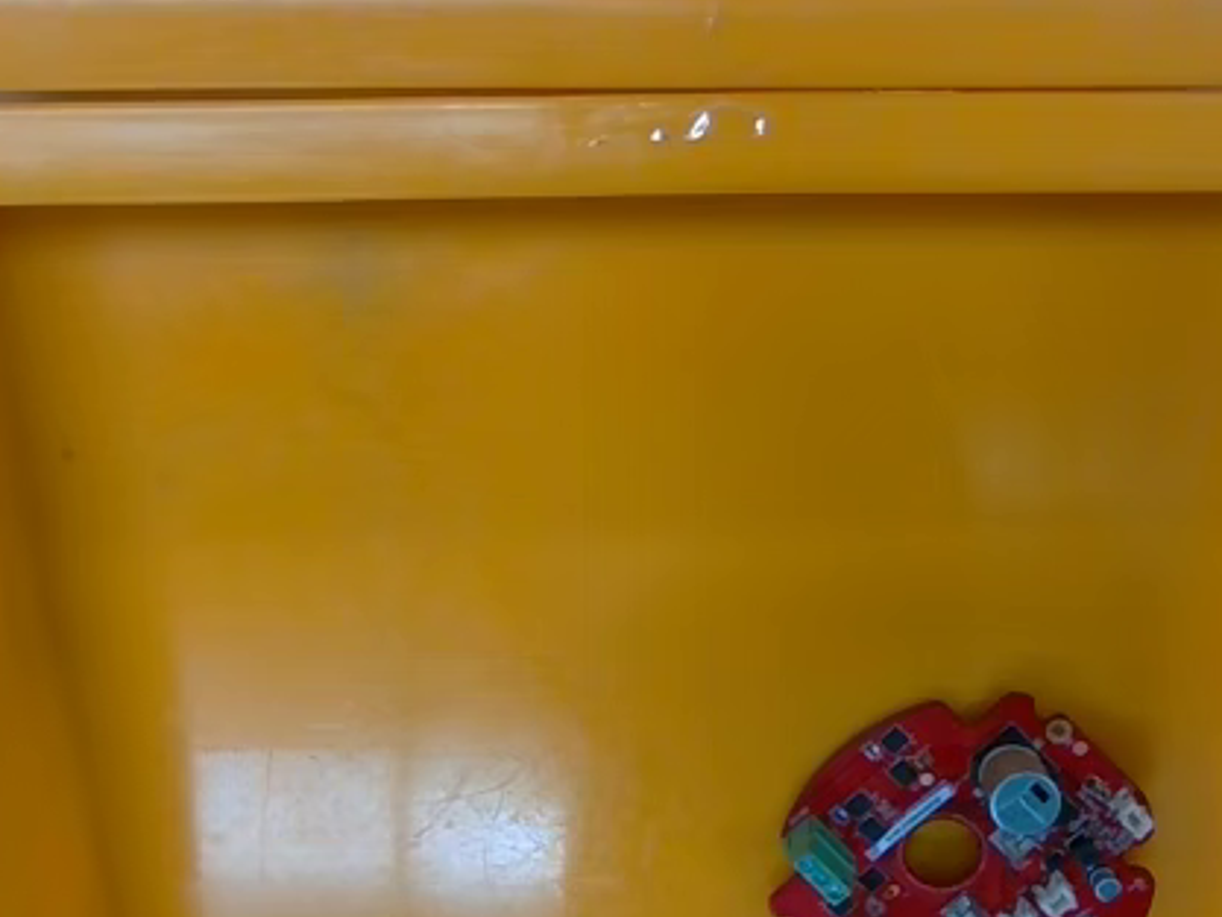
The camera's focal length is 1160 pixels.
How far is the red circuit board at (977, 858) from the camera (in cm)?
28.2
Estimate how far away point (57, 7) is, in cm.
16.7
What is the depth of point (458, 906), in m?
0.29
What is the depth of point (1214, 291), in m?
0.25
